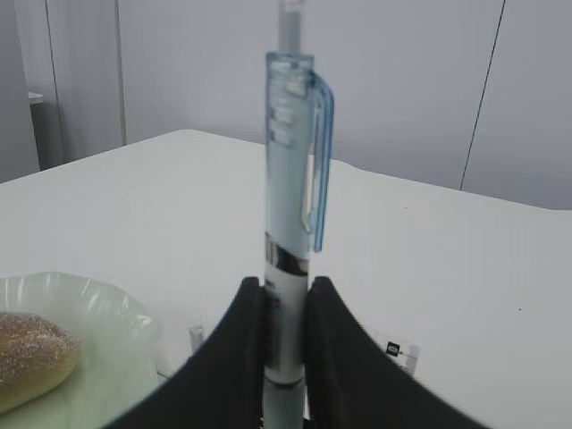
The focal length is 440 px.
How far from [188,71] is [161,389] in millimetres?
1009

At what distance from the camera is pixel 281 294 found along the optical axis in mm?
107

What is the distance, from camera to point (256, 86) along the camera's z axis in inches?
37.65

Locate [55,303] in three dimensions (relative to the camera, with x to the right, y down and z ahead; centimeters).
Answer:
(-19.1, 8.7, 36.5)

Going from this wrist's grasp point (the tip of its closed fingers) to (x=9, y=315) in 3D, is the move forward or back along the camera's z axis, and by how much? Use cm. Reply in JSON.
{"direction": "forward", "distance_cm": 19.2}

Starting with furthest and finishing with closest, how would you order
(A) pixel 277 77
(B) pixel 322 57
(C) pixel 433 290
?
(B) pixel 322 57 → (C) pixel 433 290 → (A) pixel 277 77

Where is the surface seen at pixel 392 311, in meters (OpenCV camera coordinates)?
(0.106, 0.114, 0.442)

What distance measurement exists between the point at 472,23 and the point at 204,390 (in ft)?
2.725

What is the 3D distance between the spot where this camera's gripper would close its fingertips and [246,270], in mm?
381

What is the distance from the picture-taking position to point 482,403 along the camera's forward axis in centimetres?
34.3

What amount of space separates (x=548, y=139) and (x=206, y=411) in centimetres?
84.9

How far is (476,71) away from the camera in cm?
77.7

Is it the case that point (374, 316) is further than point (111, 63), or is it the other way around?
point (111, 63)

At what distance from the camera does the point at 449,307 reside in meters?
0.456

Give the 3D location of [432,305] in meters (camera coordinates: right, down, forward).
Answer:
(0.149, 0.111, 0.456)

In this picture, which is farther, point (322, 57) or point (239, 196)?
point (322, 57)

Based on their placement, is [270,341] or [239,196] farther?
[239,196]

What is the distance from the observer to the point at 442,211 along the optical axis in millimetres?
679

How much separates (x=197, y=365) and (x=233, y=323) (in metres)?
0.016

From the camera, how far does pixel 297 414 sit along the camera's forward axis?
0.393 ft

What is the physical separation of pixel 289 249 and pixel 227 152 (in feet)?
2.624

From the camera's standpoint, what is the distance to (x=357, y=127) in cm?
89.8

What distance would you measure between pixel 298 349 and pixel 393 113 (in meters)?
0.800

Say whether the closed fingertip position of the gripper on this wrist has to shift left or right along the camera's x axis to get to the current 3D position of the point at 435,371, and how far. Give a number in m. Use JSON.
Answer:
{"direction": "right", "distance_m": 0.125}

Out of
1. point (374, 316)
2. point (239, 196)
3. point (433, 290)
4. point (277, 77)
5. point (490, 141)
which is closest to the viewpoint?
point (277, 77)

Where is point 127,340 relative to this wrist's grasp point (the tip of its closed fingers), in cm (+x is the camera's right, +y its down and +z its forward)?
(-12.2, 8.4, 21.9)

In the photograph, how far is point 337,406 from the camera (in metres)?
0.065
